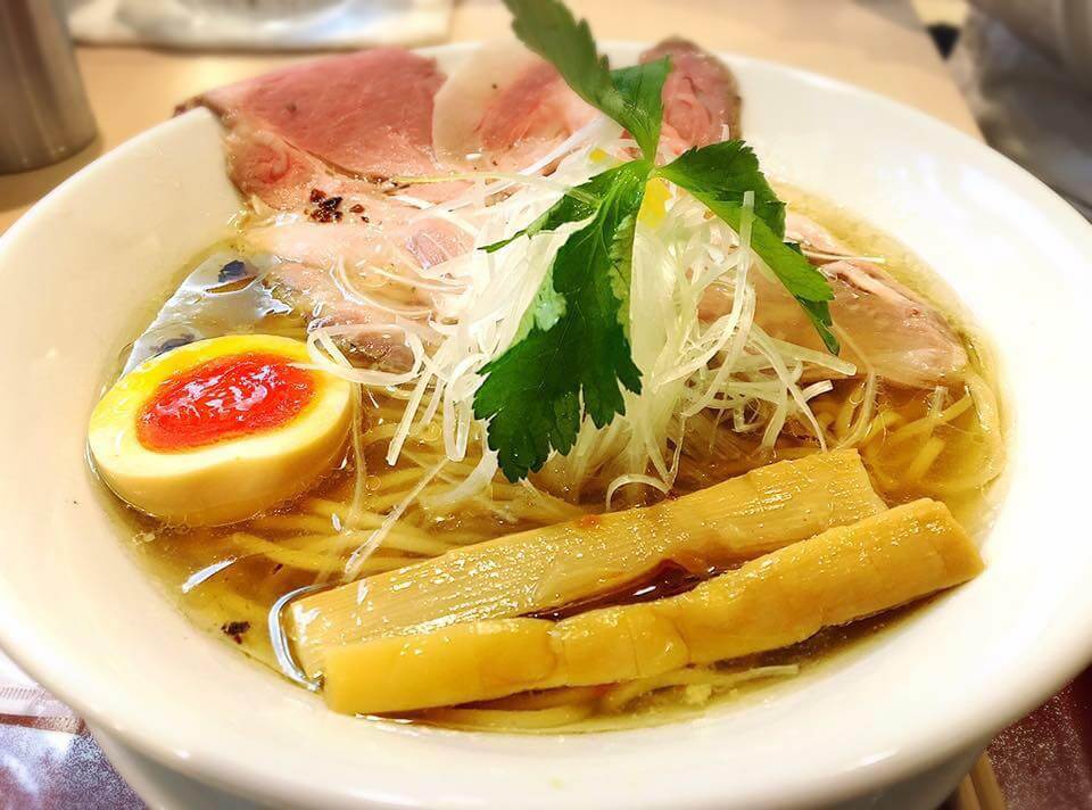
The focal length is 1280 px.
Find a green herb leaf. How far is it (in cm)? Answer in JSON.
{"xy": [570, 336], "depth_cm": 22.7}
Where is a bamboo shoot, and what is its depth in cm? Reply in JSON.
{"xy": [667, 622], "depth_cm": 22.3}
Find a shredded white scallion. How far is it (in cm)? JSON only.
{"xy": [663, 331], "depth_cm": 25.0}
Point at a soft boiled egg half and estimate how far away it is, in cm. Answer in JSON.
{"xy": [221, 428], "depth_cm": 25.3}
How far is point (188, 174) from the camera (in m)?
0.321
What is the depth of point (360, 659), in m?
0.214
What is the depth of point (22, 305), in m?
0.262
